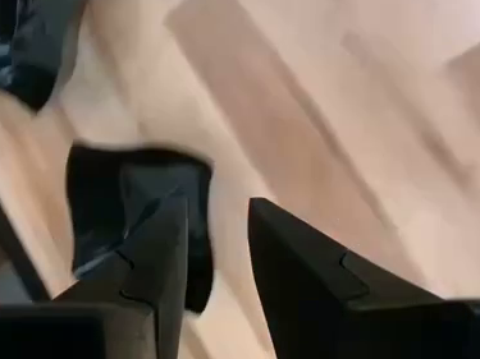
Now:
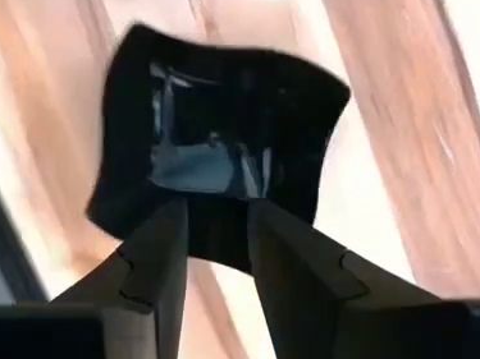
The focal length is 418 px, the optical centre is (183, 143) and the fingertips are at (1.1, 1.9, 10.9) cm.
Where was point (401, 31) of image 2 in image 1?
[272, 108]
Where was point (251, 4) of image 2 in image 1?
[165, 107]
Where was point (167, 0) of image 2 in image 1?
[111, 114]
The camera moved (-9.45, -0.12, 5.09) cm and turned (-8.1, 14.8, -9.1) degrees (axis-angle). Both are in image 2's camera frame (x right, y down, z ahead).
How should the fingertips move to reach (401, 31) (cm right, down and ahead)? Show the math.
In image 1: (272, 108)
Lens distortion: small
With the camera's turn undone = (272, 108) rotated by (8.1, -14.8, 9.1) degrees = (173, 55)
Shift in x = 173 − 401 = -228 px
Pixels from centre = 173 − 183 = -10 px
Depth = (focal length × move right − pixels from centre × move ahead) / shift = (418 × (-9.45) − (-10) × 5.09) / (-228) = (-3950.1 − (-50.9)) / (-228) = -3899.2 / (-228) = 17.1 cm
Right of the camera = (x − centre x) × depth / focal length = (401 − 183) × 17.1 / 418 = 8.9 cm
Down from the camera = (y − centre y) × depth / focal length = (31 − 143) × 17.1 / 418 = -4.6 cm
Offset = (right, down, depth) − fingertips = (8.9, -4.6, 17.1) − (1.1, 1.9, 10.9) = (7.8, -6.5, 6.2) cm
Between the fingers? no
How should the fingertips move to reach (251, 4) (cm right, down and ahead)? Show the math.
In image 1: (165, 107)
Lens distortion: small
With the camera's turn undone = (165, 107) rotated by (8.1, -14.8, 9.1) degrees = (63, 32)
Shift in x = 63 − 251 = -188 px
Pixels from centre = 63 − 183 = -120 px
Depth = (focal length × move right − pixels from centre × move ahead) / shift = (418 × (-9.45) − (-120) × 5.09) / (-188) = (-3950.1 − (-610.8)) / (-188) = -3339.3 / (-188) = 17.8 cm
Right of the camera = (x − centre x) × depth / focal length = (251 − 183) × 17.8 / 418 = 2.9 cm
Down from the camera = (y − centre y) × depth / focal length = (4 − 143) × 17.8 / 418 = -5.9 cm
Offset = (right, down, depth) − fingertips = (2.9, -5.9, 17.8) − (1.1, 1.9, 10.9) = (1.8, -7.8, 6.9) cm
Between the fingers? no
